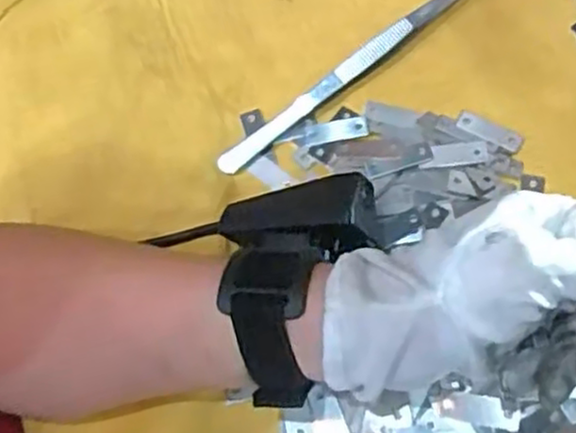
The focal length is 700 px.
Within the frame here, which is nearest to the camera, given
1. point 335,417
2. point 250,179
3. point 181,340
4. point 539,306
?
point 539,306

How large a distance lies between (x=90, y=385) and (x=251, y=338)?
0.07 m

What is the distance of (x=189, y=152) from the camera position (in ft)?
1.24

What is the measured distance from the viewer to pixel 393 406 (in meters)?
0.33

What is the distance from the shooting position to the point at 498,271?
250 millimetres

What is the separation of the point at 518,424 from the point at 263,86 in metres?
0.21

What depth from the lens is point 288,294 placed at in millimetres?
275

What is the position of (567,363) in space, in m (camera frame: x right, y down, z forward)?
(0.108, 0.056, 0.272)

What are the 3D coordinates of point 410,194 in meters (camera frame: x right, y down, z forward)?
(0.063, -0.012, 0.359)

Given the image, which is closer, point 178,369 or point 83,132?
point 178,369

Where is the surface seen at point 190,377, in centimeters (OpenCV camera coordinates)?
(-3.9, 6.5, 30.2)

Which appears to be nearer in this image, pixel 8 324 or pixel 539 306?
pixel 539 306

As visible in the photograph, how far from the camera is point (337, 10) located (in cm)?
40.3

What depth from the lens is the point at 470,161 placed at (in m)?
0.36

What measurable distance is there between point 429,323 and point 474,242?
0.03 m

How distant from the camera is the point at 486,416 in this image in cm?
31.8

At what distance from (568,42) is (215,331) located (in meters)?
0.25

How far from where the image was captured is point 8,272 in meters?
0.31

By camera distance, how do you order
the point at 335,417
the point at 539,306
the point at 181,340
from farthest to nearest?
1. the point at 335,417
2. the point at 181,340
3. the point at 539,306

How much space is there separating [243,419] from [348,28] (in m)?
0.22

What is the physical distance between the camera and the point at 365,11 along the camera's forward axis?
40.1 cm

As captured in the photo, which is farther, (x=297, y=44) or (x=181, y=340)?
(x=297, y=44)

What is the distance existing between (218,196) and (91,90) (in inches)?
3.72
